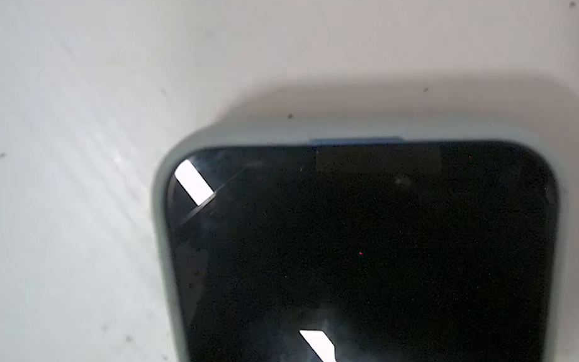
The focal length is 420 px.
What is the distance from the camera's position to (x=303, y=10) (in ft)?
0.26

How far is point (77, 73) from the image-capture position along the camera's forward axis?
0.09 m

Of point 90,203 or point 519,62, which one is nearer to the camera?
point 519,62

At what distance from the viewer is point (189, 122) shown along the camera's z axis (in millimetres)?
89

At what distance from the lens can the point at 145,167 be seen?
9.4 cm

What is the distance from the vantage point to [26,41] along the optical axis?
88 mm

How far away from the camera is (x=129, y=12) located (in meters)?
0.08

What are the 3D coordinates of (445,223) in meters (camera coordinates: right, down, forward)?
(0.029, 0.007, 0.074)

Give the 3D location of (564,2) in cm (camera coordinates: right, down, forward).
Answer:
(5.2, -3.2, 7.1)

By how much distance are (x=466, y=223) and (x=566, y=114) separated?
0.103 feet

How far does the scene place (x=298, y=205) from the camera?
0.08 metres

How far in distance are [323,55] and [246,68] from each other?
0.050 feet

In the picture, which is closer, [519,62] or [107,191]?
[519,62]

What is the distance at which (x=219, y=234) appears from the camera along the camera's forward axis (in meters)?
0.08

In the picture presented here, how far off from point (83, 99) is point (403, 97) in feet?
0.20

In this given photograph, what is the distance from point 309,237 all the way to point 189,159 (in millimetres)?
25
